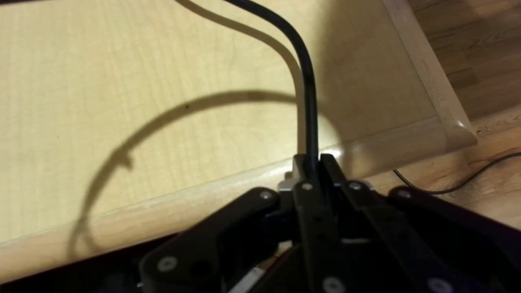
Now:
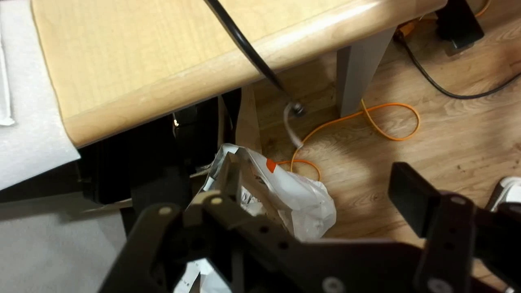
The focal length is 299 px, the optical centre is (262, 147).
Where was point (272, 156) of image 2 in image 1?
hidden
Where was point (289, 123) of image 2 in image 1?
hidden
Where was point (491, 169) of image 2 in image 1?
hidden
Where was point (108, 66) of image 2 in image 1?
[42, 182]
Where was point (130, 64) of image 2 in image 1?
[76, 182]
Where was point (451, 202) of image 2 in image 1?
on the gripper
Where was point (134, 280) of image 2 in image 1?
on the gripper
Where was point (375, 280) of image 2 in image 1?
on the gripper
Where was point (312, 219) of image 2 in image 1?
out of view
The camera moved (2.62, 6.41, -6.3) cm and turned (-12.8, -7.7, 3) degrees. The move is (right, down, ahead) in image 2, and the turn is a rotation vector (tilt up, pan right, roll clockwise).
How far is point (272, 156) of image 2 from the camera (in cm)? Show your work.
Same point in image 1: hidden, so can't triangulate
Estimated depth ≈ 106.5 cm
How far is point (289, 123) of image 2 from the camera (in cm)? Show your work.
Same point in image 1: hidden, so can't triangulate
Estimated depth ≈ 105.3 cm
